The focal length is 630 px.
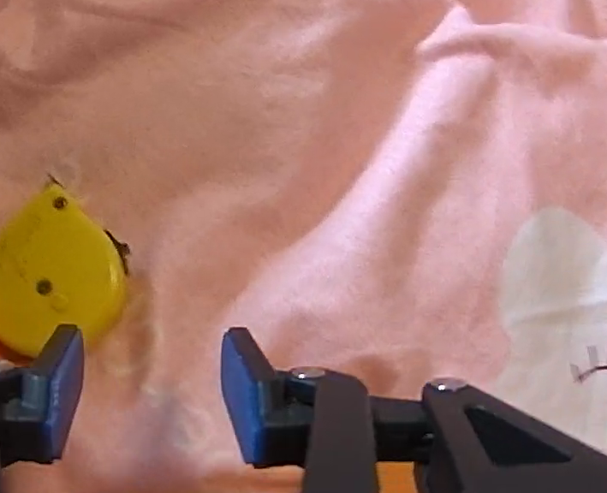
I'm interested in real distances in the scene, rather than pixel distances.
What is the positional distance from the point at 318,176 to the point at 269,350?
7.3cm

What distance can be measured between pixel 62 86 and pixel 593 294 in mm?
243

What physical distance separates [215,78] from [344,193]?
68 mm

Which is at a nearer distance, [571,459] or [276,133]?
[571,459]

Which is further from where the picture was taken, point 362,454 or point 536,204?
point 536,204

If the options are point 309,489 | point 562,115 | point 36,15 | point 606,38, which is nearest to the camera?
point 309,489

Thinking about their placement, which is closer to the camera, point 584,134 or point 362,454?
point 362,454

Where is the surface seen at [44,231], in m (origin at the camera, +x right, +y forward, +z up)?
(-0.084, 0.197, 0.004)

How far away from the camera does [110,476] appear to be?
19.5cm

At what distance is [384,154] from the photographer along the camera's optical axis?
255 millimetres

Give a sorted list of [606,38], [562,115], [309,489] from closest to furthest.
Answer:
[309,489], [562,115], [606,38]

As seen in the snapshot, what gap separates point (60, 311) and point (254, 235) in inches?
3.17

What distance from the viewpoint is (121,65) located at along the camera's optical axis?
230mm

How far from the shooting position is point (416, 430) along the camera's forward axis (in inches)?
3.43

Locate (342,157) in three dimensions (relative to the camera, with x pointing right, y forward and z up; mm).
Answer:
(16, 256, 35)

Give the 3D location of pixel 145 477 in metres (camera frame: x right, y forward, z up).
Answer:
(-0.050, 0.199, -0.078)

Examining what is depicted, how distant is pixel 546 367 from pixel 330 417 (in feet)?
0.67

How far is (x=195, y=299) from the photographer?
225mm

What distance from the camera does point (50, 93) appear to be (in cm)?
22.0

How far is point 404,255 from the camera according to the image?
24.4 cm

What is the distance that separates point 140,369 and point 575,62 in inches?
9.55

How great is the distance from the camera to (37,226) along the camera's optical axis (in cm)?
19.7

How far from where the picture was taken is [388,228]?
0.24 m
